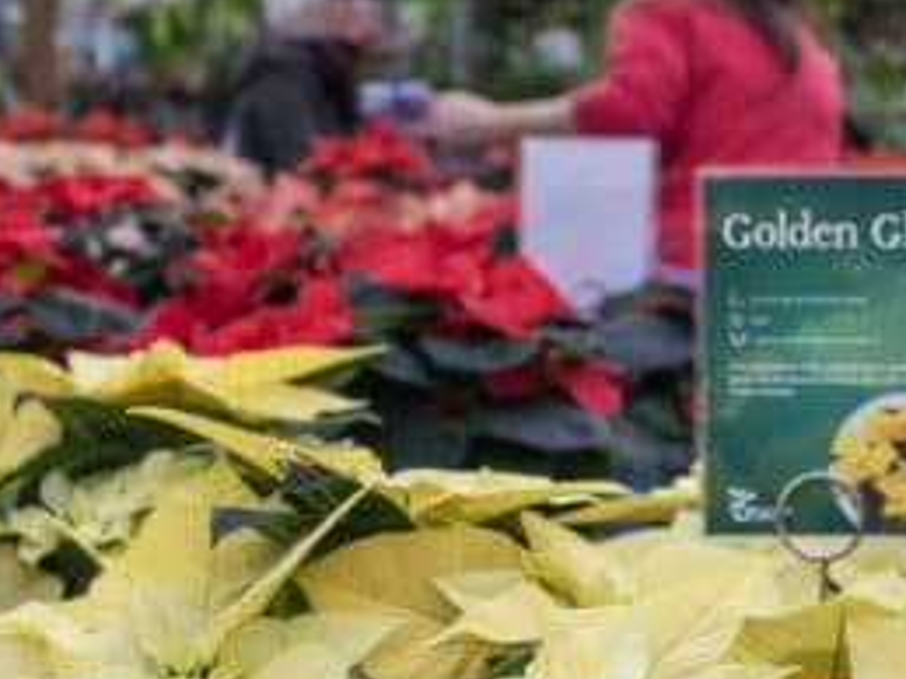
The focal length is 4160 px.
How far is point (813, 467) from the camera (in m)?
1.88
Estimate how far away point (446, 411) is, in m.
2.32
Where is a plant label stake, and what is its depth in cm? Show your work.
Position in the image: (844, 355)
Edge pixels: (823, 572), (848, 173)
Size in the image = sqrt((848 - 823)^2 + (572 - 173)^2) = 400 px
Physical size: about 18.1 cm
Depth = focal length * physical size / size in the image = 4160 * 18.1 / 400 = 188.2 cm
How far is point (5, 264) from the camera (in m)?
2.50
